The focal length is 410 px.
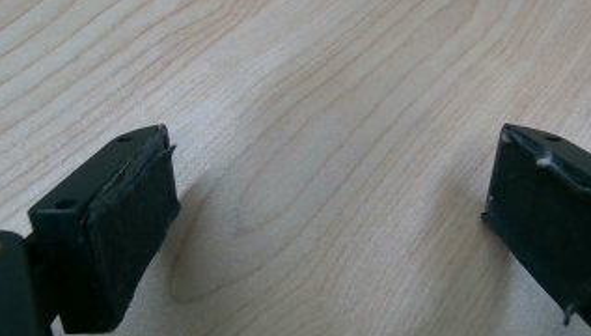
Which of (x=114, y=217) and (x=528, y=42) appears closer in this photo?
(x=114, y=217)

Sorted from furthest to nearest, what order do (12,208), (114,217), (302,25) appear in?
(302,25) > (12,208) > (114,217)

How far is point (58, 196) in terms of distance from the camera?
6.3 centimetres

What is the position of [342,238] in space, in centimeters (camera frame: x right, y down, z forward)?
(1.1, 1.7, 9.9)

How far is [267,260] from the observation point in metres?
0.10

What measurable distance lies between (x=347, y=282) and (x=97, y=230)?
56mm

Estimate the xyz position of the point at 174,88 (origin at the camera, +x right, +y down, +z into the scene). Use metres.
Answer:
(-0.035, -0.023, 0.117)

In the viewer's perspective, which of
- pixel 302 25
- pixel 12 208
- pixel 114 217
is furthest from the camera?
pixel 302 25

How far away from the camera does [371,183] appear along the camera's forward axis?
0.10 meters

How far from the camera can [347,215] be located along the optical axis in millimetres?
101

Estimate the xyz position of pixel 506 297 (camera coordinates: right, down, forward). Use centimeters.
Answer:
(4.9, 3.0, 9.3)

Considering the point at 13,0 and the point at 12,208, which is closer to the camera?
the point at 12,208

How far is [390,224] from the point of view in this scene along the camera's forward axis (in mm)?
100

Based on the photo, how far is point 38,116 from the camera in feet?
0.37

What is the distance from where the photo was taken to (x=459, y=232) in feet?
0.32

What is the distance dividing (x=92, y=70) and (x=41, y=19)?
28mm

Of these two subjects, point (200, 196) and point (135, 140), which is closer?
point (135, 140)

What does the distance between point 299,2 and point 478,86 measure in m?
0.06

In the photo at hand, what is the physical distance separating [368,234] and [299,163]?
0.03 metres

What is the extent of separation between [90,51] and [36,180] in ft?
0.14

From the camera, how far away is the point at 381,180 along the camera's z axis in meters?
0.10

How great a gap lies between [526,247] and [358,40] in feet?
0.24

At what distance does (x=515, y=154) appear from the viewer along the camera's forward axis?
8.0 centimetres
